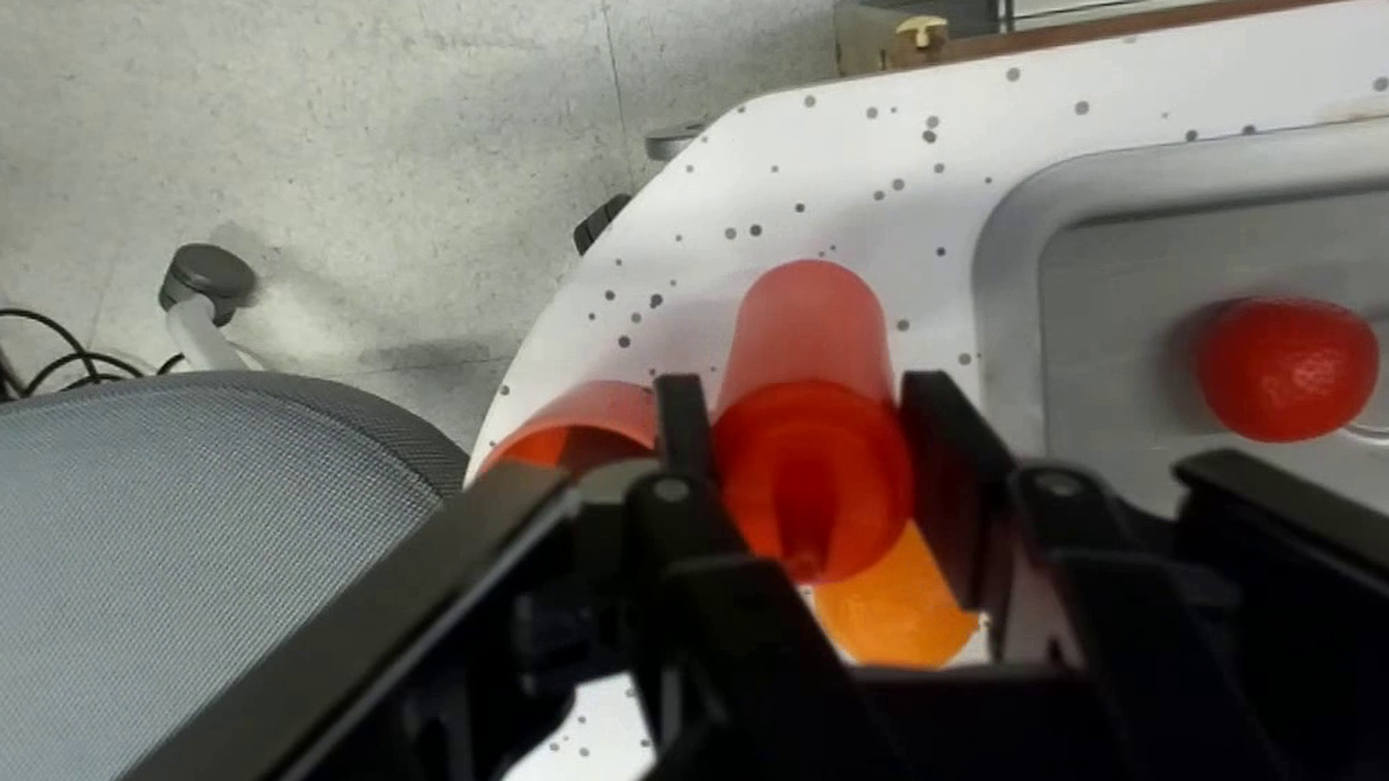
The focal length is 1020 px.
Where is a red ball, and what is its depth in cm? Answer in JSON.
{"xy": [1290, 350], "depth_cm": 28.3}
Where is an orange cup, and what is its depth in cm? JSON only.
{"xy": [807, 436], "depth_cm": 14.8}
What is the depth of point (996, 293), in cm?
25.2
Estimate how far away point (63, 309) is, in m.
0.98
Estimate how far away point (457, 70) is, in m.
0.84
